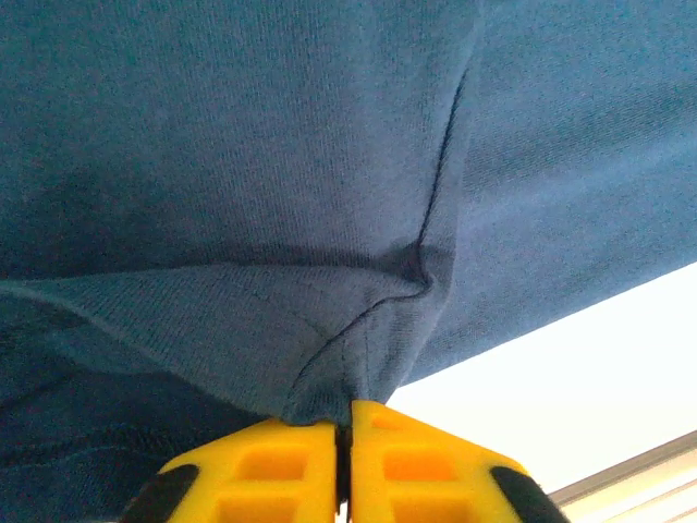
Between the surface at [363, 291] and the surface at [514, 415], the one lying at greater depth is the surface at [514, 415].
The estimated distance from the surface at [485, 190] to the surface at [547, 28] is 1.7 inches.
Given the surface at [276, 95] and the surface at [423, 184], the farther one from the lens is the surface at [423, 184].
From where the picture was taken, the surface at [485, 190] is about 4.8 inches away.
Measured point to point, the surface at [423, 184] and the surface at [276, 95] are 1.8 inches apart.
